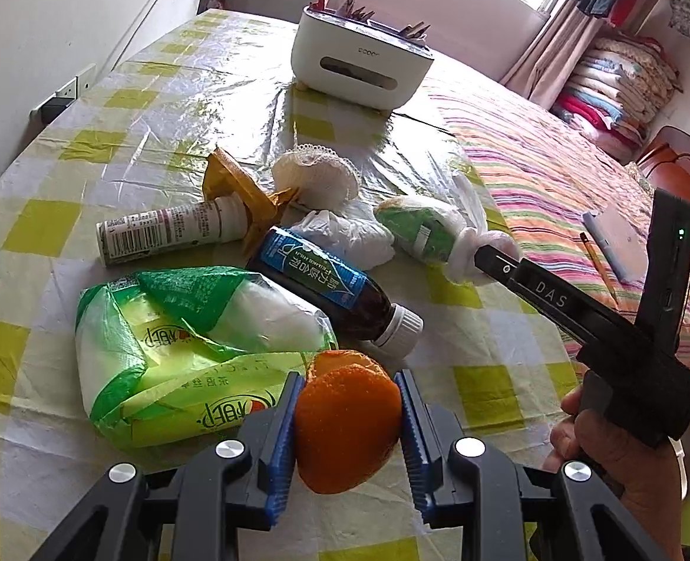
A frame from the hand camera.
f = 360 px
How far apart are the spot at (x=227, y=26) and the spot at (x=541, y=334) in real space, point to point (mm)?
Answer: 835 millimetres
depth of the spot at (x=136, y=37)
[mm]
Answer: 734 millimetres
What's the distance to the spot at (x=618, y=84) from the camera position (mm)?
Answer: 1701 millimetres
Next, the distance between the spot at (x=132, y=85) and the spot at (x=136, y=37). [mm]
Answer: 672 millimetres
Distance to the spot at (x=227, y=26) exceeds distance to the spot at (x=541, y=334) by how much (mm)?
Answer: 318 millimetres
